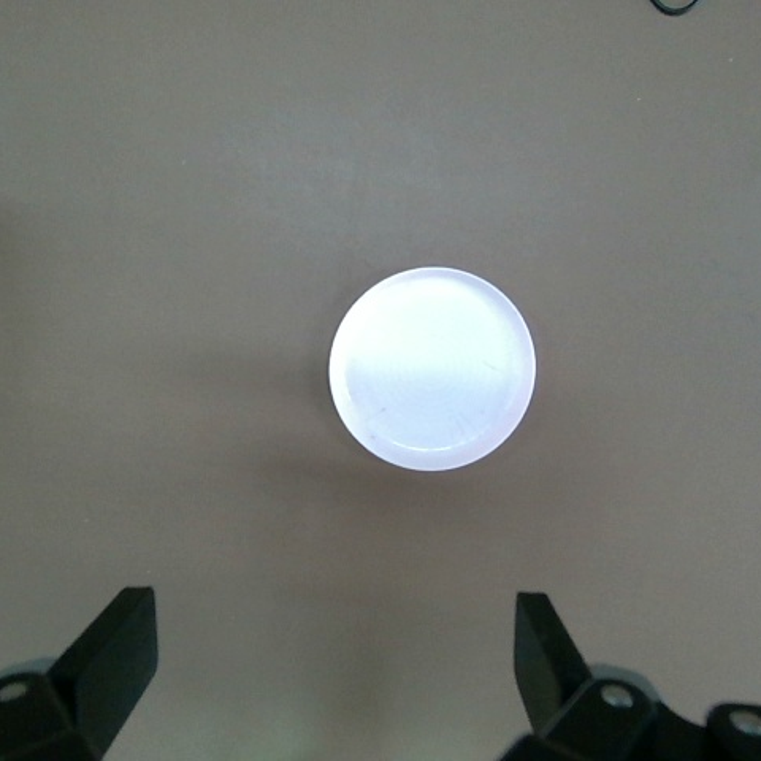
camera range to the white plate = 56 cm.
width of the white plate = 18 cm.
